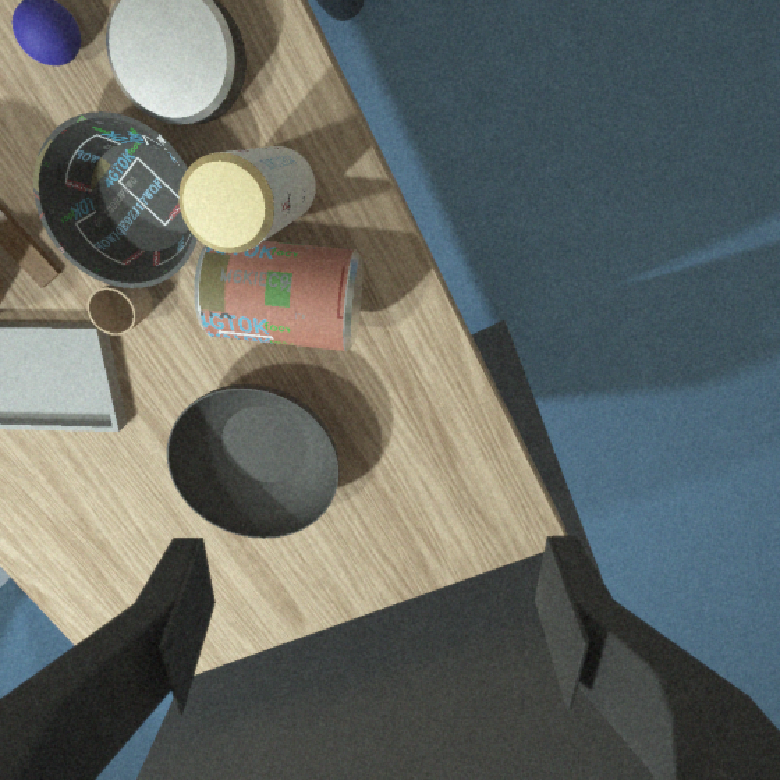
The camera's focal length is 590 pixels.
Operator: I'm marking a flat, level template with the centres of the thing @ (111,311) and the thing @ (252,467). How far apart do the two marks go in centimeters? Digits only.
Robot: 16.5
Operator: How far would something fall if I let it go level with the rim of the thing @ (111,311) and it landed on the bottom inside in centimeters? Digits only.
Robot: 2.9
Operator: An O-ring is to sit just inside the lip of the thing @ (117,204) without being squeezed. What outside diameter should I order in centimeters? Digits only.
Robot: 11.2
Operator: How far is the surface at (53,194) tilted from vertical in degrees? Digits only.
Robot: 22
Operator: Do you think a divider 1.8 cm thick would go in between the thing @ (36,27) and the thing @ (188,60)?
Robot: Yep.
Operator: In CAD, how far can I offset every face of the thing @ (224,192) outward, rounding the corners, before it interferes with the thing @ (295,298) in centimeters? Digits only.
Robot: 1.0
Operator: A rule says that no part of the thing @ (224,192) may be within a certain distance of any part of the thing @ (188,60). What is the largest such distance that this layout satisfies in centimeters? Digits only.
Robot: 3.3
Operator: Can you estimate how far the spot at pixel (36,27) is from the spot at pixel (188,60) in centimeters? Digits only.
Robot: 9.7
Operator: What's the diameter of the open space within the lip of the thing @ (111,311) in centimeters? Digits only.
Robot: 3.5
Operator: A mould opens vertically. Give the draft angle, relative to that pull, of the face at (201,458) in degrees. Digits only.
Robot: 53
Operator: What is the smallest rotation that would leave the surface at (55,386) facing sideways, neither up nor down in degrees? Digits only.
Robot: 90
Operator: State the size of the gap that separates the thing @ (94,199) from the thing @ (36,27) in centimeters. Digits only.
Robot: 3.9
